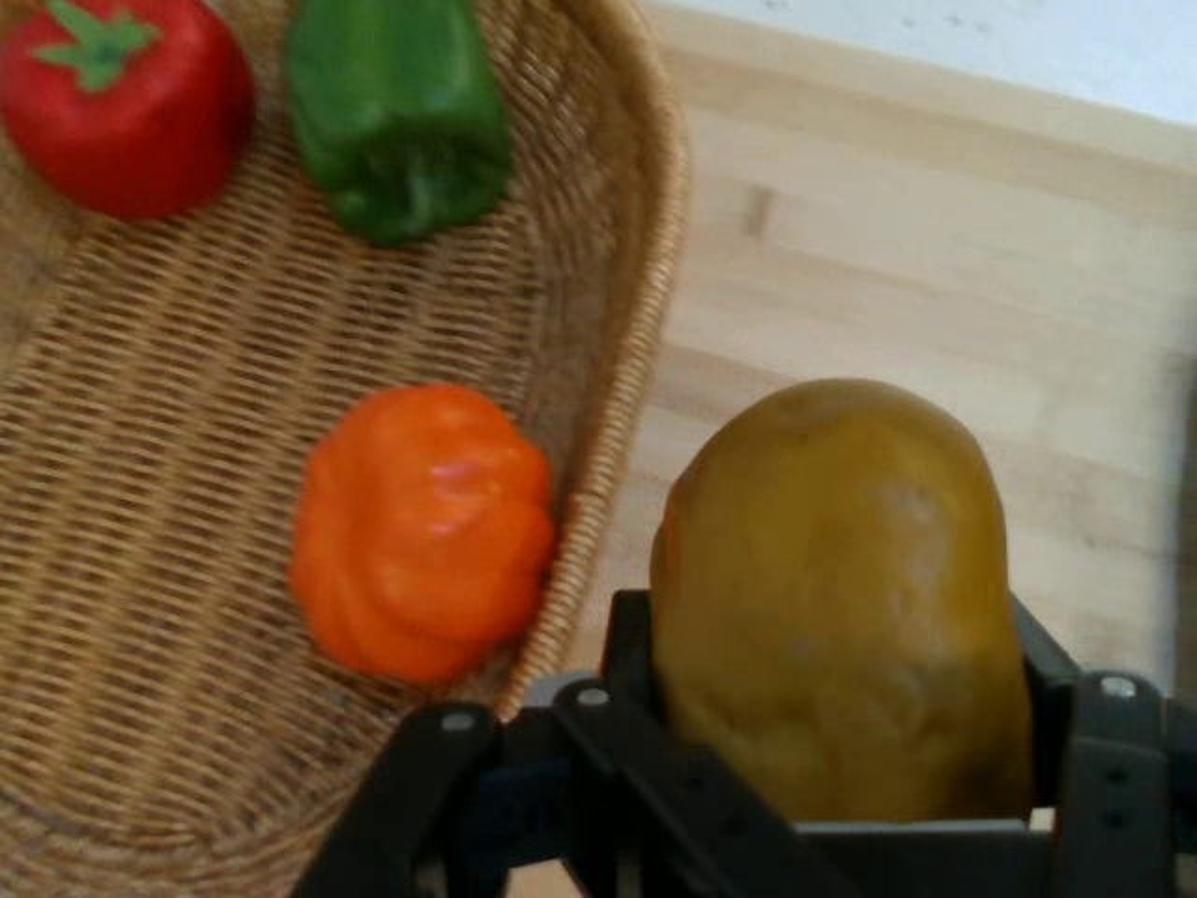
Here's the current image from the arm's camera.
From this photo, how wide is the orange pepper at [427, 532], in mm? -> roughly 73 millimetres
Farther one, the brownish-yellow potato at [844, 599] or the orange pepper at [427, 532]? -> the orange pepper
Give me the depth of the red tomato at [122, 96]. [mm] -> roughly 348 millimetres
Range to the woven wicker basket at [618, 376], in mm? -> roughly 302 millimetres
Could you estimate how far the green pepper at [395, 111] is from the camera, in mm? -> roughly 340 millimetres
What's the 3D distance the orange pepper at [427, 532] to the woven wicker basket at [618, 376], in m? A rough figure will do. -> roughly 0.06 metres
